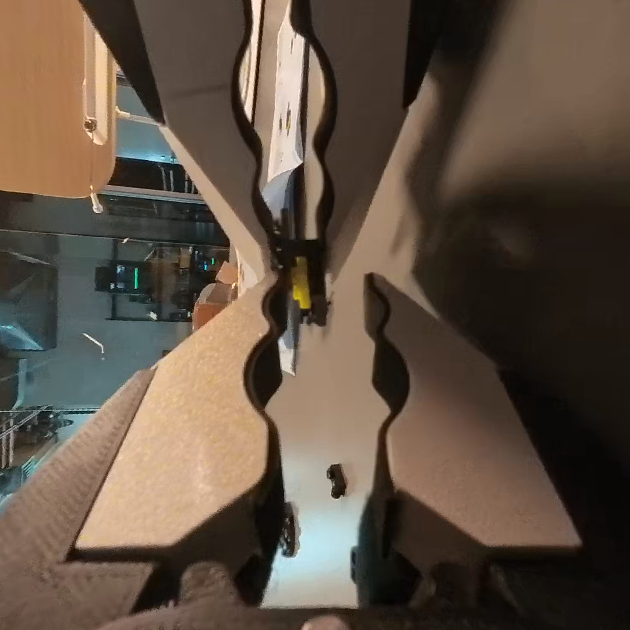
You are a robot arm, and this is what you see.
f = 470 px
(1) Is the separation between the white table located at x=318, y=419 and the camera under 15 cm?
Solution: no
(2) how far between the white table located at x=318, y=419 and the spot at pixel x=350, y=136
No need to be exact.
Solution: approx. 15 cm
(3) Is the spot at pixel x=618, y=297 in excess of 3 cm from the lens?
Solution: yes
